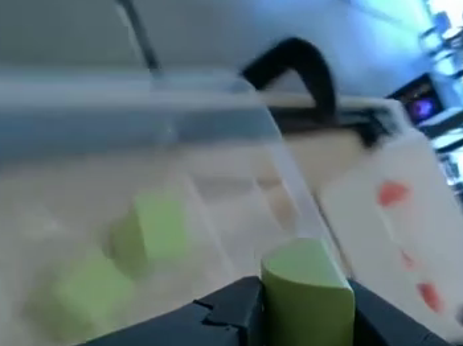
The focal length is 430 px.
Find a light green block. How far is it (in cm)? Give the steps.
Location: (307, 320)
Endpoints: (266, 327), (353, 327)
Size in the image = 353 − 266 = 87 px
Physical size ≈ 1.8 cm
Distance from the camera = focal length × physical size ÷ size in the image = 430 × 1.8 ÷ 87 = 8.9 cm
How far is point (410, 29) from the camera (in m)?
3.871
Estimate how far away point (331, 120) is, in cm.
47.4
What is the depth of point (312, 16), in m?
2.652
